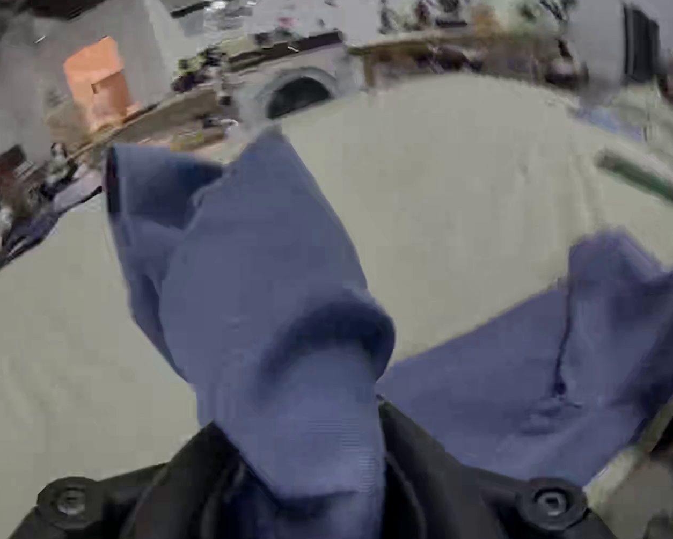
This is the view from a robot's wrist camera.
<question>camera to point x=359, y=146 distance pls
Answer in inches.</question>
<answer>about 22.2 in</answer>
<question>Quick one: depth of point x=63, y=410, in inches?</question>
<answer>about 8.6 in</answer>
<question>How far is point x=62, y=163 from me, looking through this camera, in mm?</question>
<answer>about 2431 mm</answer>
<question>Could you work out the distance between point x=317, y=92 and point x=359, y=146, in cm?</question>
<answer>about 100.2 cm</answer>
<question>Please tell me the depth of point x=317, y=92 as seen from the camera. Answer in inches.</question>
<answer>about 52.5 in</answer>
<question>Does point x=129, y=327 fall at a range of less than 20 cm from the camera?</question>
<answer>no</answer>
